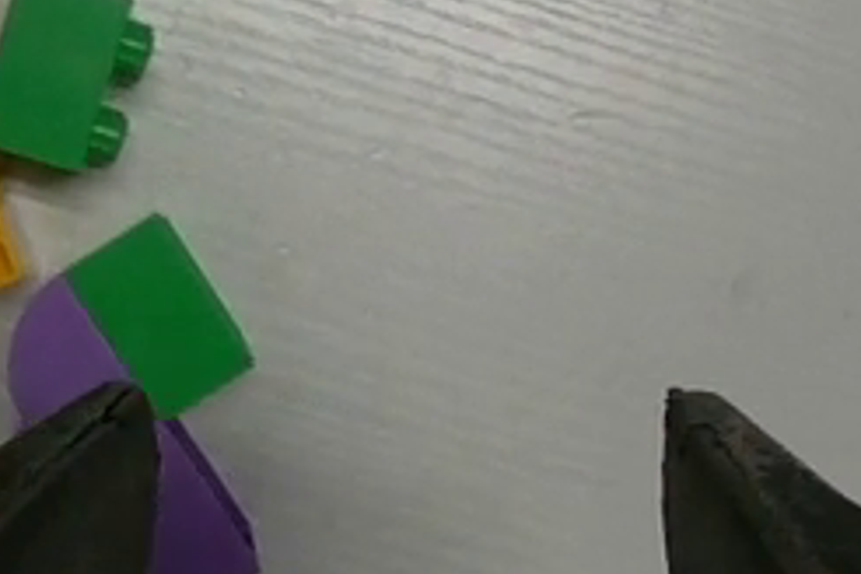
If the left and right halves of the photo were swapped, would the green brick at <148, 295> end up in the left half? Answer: no
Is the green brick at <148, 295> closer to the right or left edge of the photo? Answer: left
